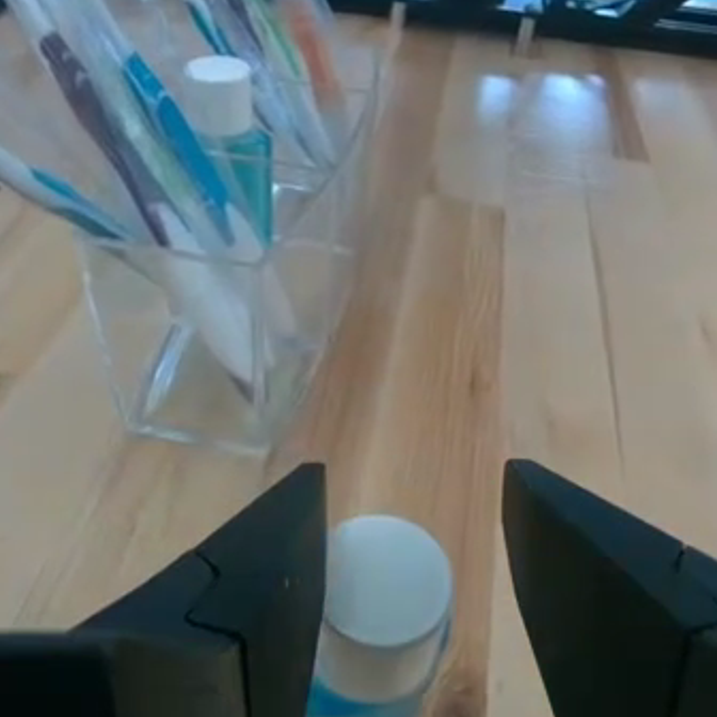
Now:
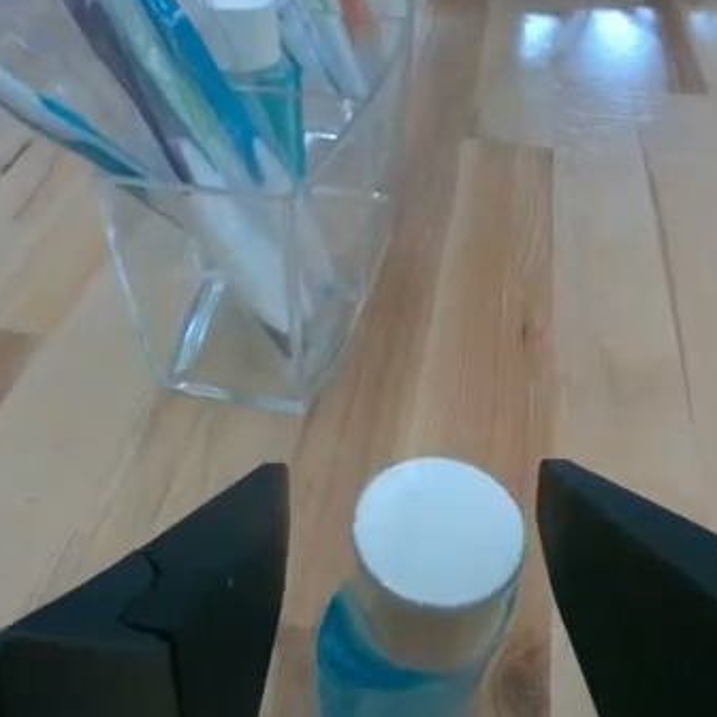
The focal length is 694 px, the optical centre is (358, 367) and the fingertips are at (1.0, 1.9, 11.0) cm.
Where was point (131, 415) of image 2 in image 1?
[98, 456]
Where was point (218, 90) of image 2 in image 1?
[194, 158]
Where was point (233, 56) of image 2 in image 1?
[208, 123]
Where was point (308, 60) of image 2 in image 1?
[278, 122]
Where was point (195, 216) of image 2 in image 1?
[168, 273]
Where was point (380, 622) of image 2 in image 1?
[331, 659]
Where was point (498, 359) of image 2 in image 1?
[448, 410]
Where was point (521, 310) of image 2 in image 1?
[471, 364]
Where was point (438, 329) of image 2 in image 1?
[392, 380]
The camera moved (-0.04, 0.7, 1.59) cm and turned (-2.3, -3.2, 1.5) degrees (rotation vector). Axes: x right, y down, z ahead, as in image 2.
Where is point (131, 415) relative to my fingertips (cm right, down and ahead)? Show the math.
Match in image 1: (98, 456)
Lens distortion: small
Without the rotation = (98, 456) rotated by (2.3, 3.2, -1.5) degrees = (144, 433)
Parallax in y = 433 - 415 = 18 px
Pixels from centre = 433 - 367 = 66 px
Depth = (focal length * move down - pixels from centre * move ahead) / parallax = (694 * 0.7 - 66 * 1.59) / 18 = (485.8 - 104.94) / 18 = 380.86 / 18 = 21.2 cm
Right of the camera = (x - centre x) * depth / focal length = (131 - 358) * 21.2 / 694 = -6.9 cm
Down from the camera = (y - centre y) * depth / focal length = (415 - 367) * 21.2 / 694 = 1.5 cm
From the fingertips = (right, down, depth) - fingertips = (-6.9, 1.5, 21.2) - (1.0, 1.9, 11.0) = (-7.9, -0.4, 10.2) cm
Between the fingers? no
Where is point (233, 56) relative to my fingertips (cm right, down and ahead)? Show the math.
Match in image 1: (208, 123)
Lens distortion: small
Without the rotation = (208, 123) rotated by (2.3, 3.2, -1.5) degrees = (240, 98)
Parallax in y = 98 - 56 = 42 px
Pixels from centre = 98 - 367 = -269 px
Depth = (focal length * move down - pixels from centre * move ahead) / parallax = (694 * 0.7 - (-269) * 1.59) / 42 = (485.8 - (-427.71)) / 42 = 913.51 / 42 = 21.8 cm
Right of the camera = (x - centre x) * depth / focal length = (233 - 358) * 21.8 / 694 = -3.9 cm
Down from the camera = (y - centre y) * depth / focal length = (56 - 367) * 21.8 / 694 = -9.8 cm
From the fingertips = (right, down, depth) - fingertips = (-3.9, -9.8, 21.8) - (1.0, 1.9, 11.0) = (-4.9, -11.7, 10.8) cm
Between the fingers? no
